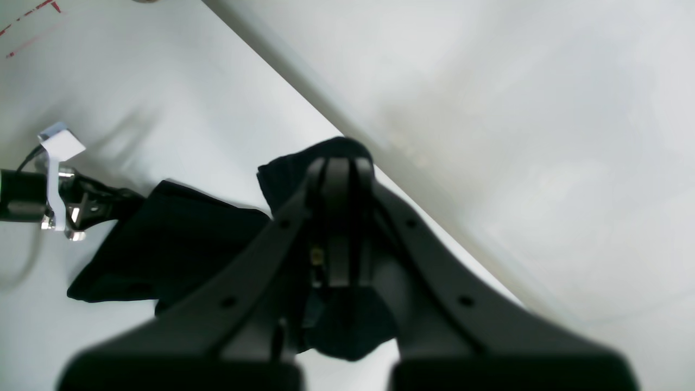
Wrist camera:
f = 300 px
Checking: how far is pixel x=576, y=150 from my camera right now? Maybe 45.7 centimetres.
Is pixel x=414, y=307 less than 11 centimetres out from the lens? Yes
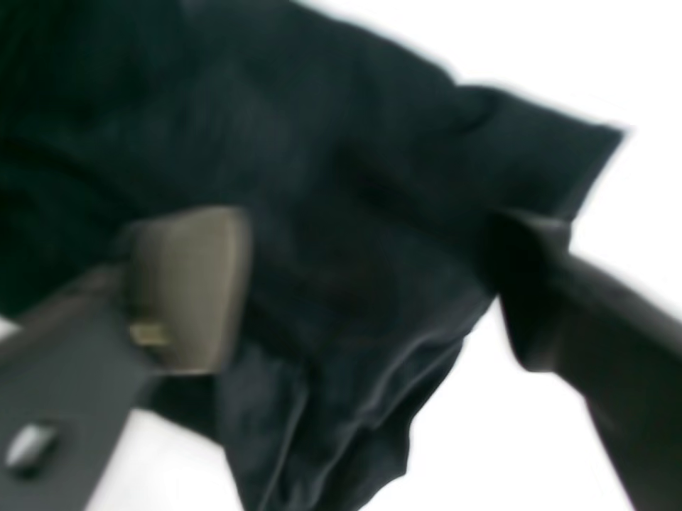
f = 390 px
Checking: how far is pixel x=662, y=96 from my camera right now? Maybe 21.1 centimetres.
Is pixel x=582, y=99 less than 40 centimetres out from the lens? Yes
